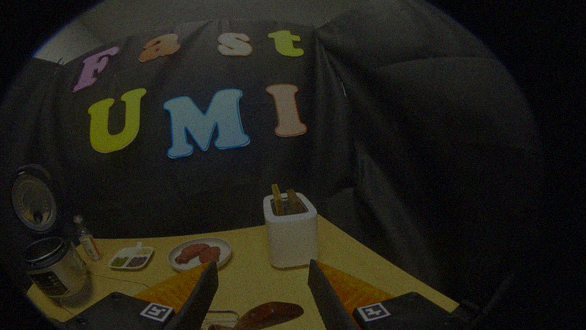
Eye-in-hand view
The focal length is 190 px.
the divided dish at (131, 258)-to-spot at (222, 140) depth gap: 42.7 cm
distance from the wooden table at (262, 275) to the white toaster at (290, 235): 14.5 cm
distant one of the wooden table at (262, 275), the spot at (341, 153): The spot at (341, 153)
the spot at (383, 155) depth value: 89.1 cm
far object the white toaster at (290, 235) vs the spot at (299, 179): The spot at (299, 179)
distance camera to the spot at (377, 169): 95.9 cm
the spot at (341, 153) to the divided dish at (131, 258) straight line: 113.2 cm
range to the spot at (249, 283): 34.9 cm
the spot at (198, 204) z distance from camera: 76.6 cm
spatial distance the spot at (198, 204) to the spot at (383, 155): 95.2 cm
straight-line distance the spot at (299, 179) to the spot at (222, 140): 43.8 cm
